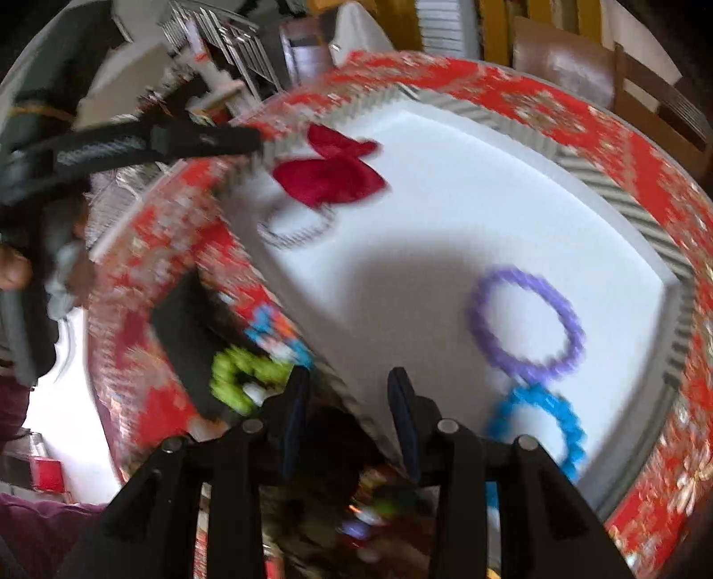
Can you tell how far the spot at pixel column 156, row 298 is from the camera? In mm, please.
roughly 211 millimeters

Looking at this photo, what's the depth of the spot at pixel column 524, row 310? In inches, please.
roughly 5.0 inches

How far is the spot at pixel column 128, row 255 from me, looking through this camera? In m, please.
roughly 0.271 meters

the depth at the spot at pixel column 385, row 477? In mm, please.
roughly 103 millimeters

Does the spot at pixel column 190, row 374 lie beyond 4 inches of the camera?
yes

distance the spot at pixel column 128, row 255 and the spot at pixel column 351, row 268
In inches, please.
roughly 12.2 inches

